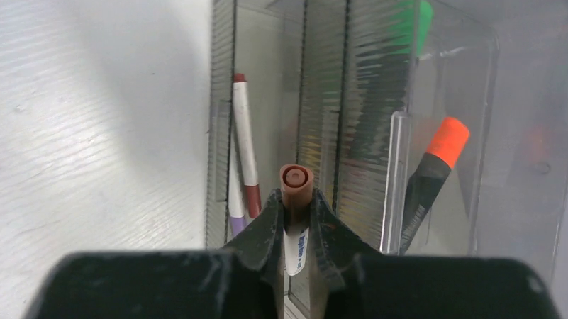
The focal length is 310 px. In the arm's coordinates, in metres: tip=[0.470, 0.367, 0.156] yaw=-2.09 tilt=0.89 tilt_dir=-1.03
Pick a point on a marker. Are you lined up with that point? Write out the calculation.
Marker: pixel (241, 91)
Going straight down, the gripper lands at: (218, 160)
Offset right in the image ≈ 0.016 m
Offset up in the image ≈ 0.059 m
Image right, in the arm's axes = (cos(yaw), sin(yaw)) = (cos(-2.09), sin(-2.09)) = (-0.496, -0.868)
Image up, in the arm's axes = (-sin(yaw), cos(yaw)) = (0.868, -0.496)
Move = offset right · image right + offset up · image up = 0.016 · (-0.496, -0.868) + 0.059 · (0.868, -0.496) = (0.043, -0.043) m
Target = tip + move = (0.470, 0.367) + (0.043, -0.043) = (0.513, 0.324) m
Length of the move = √(0.043² + (-0.043)²) = 0.061 m
Lined up (within 0.02 m)? 0.061 ≥ 0.02, so no
